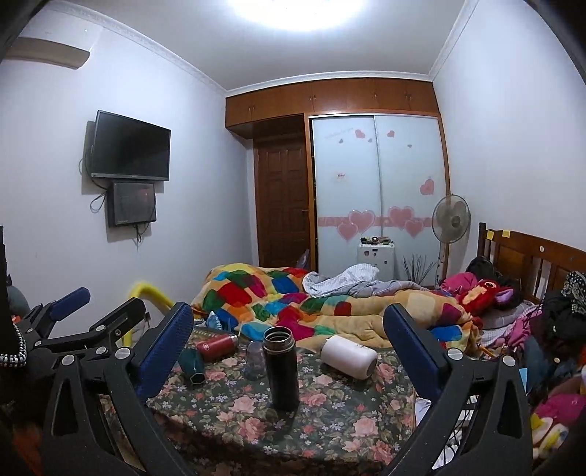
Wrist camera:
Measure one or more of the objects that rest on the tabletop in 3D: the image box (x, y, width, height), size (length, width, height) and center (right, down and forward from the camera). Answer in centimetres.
black thermos bottle: [263, 327, 36, 84], [5.7, 4.2, 20.3], [-1.7, 28.0, 39.6] cm
white bottle: [320, 335, 57, 45], [13.5, 5.4, 8.4], [14.1, 31.3, 49.1] cm

